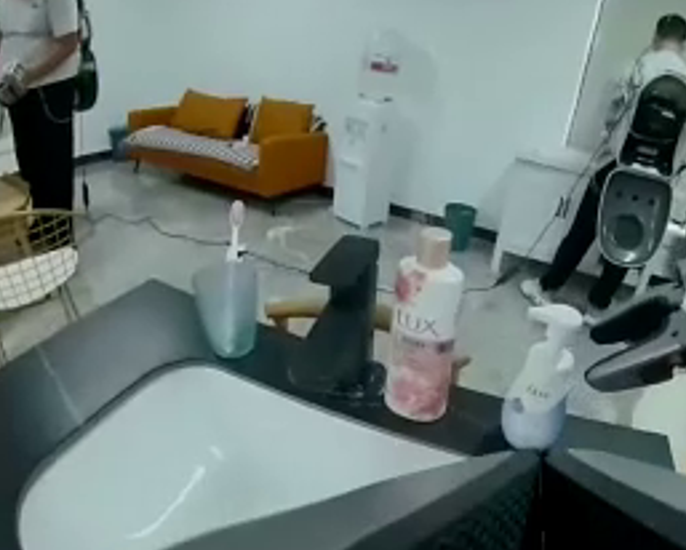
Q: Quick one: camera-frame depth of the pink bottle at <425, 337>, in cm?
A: 39.7 centimetres from the camera.
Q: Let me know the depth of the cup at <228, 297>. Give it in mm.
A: Roughly 511 millimetres.
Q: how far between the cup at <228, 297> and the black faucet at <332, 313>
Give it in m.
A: ~0.155 metres
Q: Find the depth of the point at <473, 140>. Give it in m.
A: That's 2.636 metres.
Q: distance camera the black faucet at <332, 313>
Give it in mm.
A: Depth: 418 millimetres.
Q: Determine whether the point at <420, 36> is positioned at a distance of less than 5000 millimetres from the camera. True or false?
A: true
